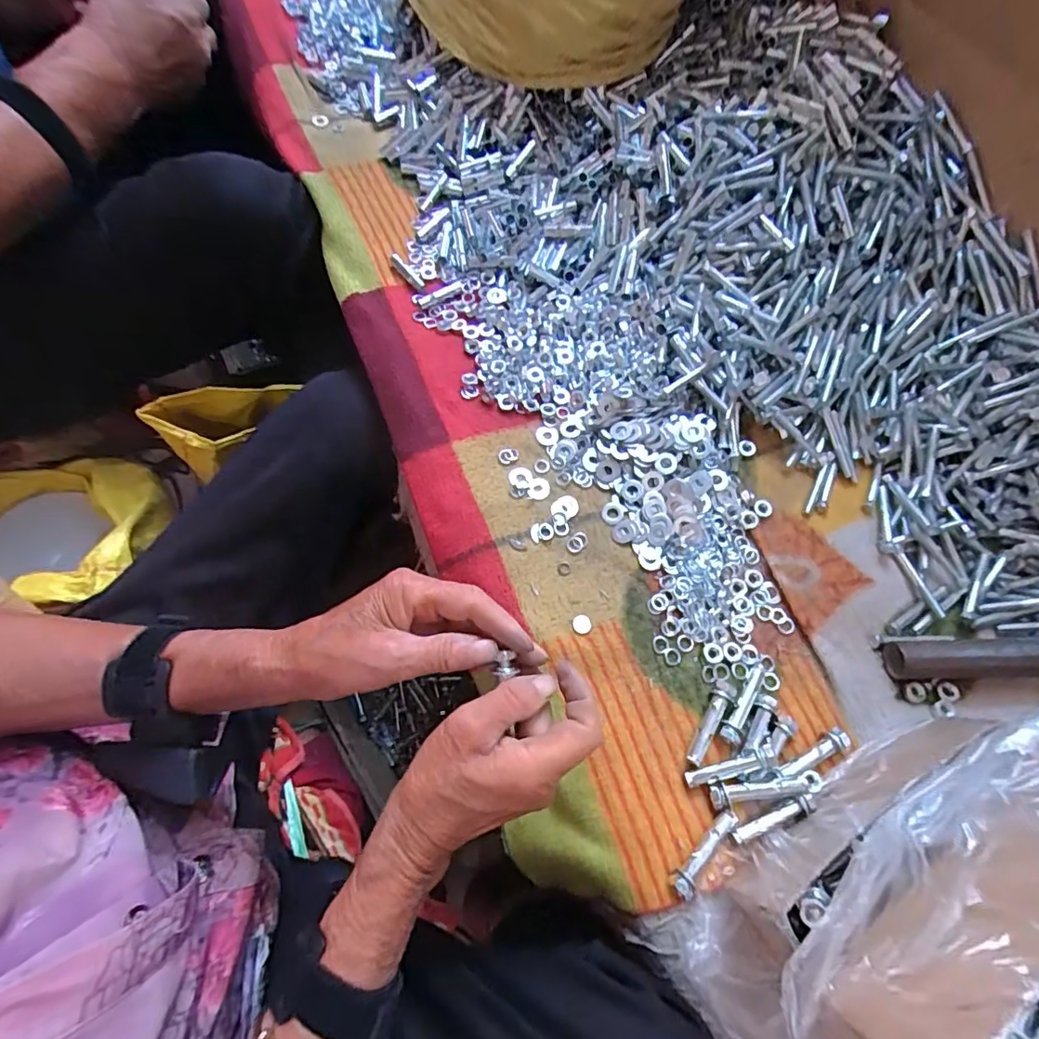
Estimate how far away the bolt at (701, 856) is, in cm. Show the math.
Opposite edges: (735, 813), (676, 896)
Physical size: about 6.1 cm
Size in pixels = sqrt((735 - 676)^2 + (896 - 813)^2) = 102 px
Focal length: about 550 px
Distance = focal length * physical size / size in pixels = 550 * 6.1 / 102 = 32.9 cm
